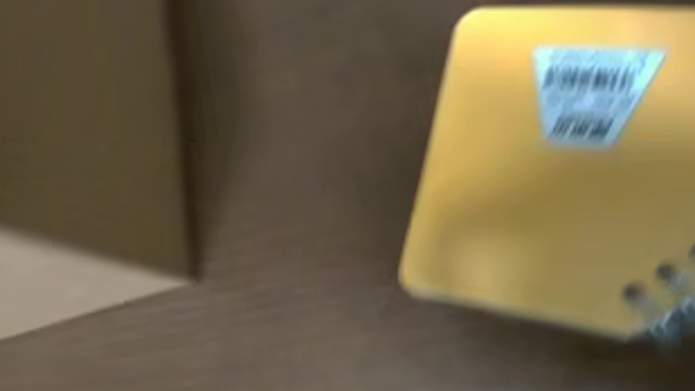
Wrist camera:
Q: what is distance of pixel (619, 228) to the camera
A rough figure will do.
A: Somewhere near 17 centimetres.
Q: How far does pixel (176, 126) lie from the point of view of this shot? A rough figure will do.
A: Its depth is about 25 centimetres.
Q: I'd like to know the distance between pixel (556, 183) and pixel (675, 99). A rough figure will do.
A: Just about 3 centimetres.
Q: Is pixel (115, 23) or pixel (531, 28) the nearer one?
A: It's pixel (531, 28).
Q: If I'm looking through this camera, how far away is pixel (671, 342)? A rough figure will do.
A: About 17 centimetres from the camera.
